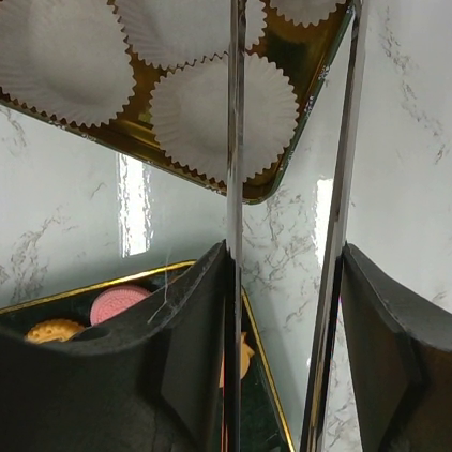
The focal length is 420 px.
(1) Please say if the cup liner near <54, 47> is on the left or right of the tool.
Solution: left
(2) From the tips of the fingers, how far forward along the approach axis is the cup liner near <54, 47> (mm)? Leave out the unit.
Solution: 119
